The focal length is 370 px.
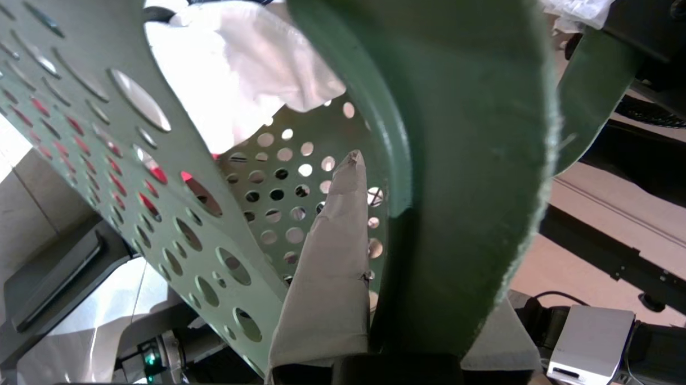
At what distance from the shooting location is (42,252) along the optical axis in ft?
1.85

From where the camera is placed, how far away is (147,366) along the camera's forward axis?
18.12 inches

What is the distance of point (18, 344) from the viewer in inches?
14.80

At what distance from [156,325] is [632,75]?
1.667 feet

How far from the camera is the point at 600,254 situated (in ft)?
2.44

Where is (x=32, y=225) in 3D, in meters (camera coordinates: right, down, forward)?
(-0.467, 0.050, 0.551)

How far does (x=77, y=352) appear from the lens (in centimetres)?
40.3

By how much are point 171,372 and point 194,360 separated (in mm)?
30

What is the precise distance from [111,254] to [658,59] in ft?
1.46

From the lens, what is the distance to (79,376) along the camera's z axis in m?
0.41

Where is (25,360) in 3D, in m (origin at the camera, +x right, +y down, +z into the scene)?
(-0.320, 0.170, 0.370)

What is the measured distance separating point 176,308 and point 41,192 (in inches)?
11.40

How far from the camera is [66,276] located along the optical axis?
15.12 inches

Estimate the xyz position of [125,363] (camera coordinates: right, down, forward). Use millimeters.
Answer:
(-268, 211, 449)

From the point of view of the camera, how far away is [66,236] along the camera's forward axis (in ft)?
1.90

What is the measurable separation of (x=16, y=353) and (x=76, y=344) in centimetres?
4.9

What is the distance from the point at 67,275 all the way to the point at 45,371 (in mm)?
108

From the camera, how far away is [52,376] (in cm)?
39.8
